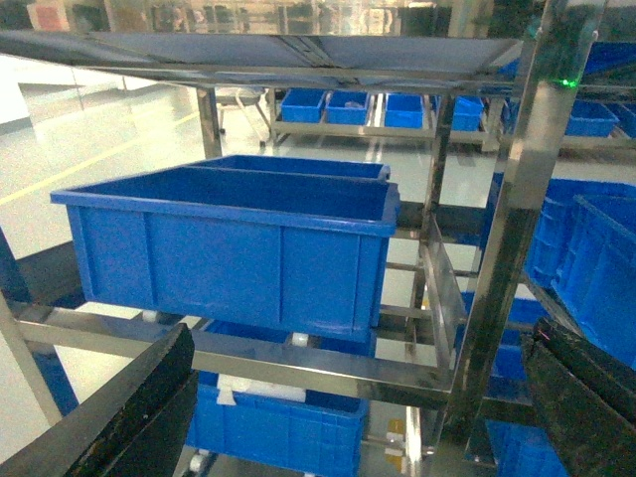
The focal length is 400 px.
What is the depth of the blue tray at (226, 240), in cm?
55.7
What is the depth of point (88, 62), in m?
0.640
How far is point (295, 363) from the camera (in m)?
0.512
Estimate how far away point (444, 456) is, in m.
0.533
